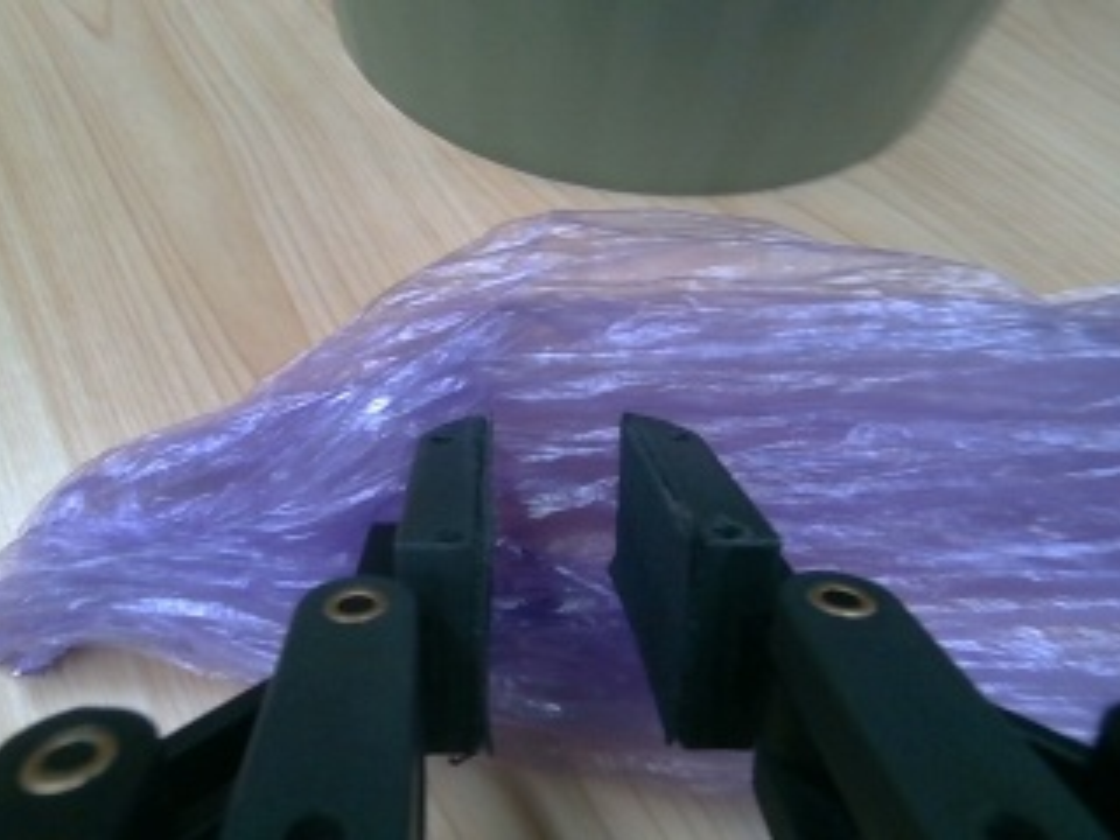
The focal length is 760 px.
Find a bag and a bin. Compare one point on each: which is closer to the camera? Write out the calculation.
Bag: pixel (831, 404), depth ~ 11.5 cm
Bin: pixel (659, 89), depth ~ 14.4 cm
Depths: 11.5 < 14.4
Answer: bag
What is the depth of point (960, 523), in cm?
10.0
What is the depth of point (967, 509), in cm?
10.1
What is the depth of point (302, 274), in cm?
15.0
